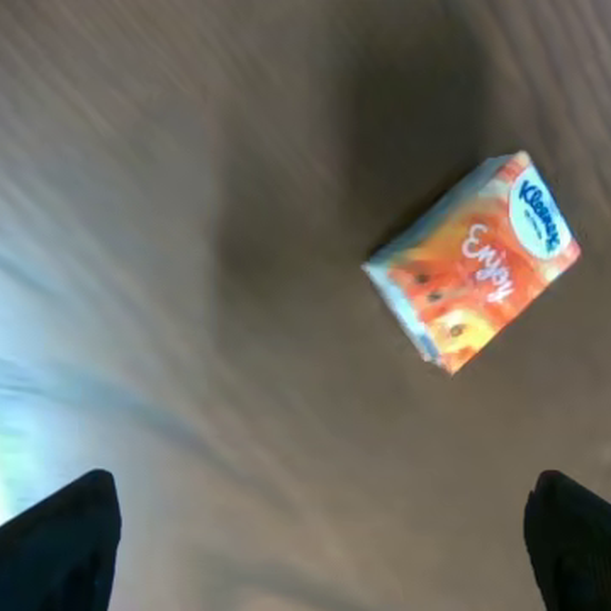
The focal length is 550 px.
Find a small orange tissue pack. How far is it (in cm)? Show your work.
Location: (472, 262)
Edge pixels: (432, 205), (521, 311)
Size in pixels = √((521 − 432)² + (311 − 205)²) = 138 px
Real size ≈ 5.3 cm
Depth = focal length × real size / size in pixels = 550 × 5.3 / 138 = 21.1 cm
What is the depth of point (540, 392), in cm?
25.4
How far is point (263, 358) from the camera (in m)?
0.21
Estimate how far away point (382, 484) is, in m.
0.24
